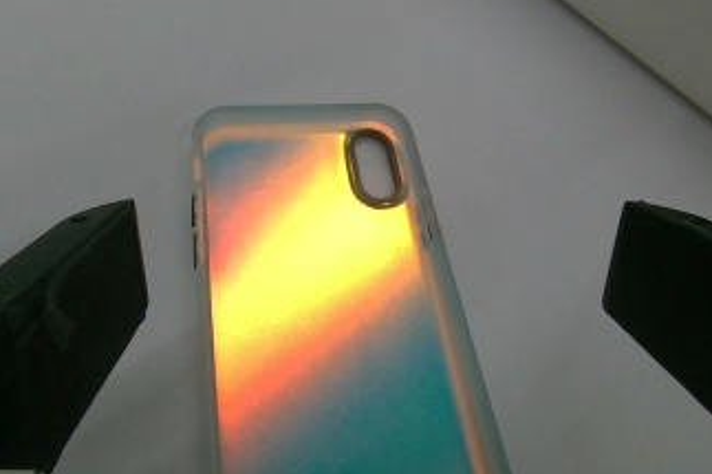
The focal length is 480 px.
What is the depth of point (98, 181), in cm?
14.8
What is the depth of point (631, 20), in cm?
21.6
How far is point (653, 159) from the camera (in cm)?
19.7
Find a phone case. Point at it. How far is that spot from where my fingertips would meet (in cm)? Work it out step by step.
Where the fingertips would meet: pixel (366, 220), depth ≈ 11.2 cm
Phone case: pixel (351, 393), depth ≈ 13.0 cm
Ahead = object depth - fingertip depth = 13.0 - 11.2 = 1.8 cm
Right of the fingertips ≈ -0.2 cm
Down from the fingertips ≈ 4.8 cm
Straight-line distance = sqrt(ahead^2 + right^2 + down^2) = sqrt(1.8^2 + (-0.2)^2 + 4.8^2) = 5.1 cm
